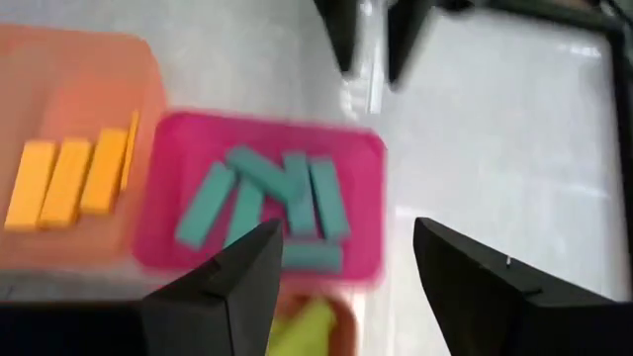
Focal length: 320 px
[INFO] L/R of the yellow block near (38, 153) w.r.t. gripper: left
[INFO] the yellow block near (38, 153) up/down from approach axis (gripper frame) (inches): down: 0.9
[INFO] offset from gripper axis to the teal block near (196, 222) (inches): left: 4.7; down: 3.2
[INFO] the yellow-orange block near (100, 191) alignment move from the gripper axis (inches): left: 7.8; down: 2.0
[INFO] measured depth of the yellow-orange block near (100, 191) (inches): 10.8
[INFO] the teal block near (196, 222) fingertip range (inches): 8.4
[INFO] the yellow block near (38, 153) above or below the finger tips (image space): above
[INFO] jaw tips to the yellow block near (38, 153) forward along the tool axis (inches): 6.8
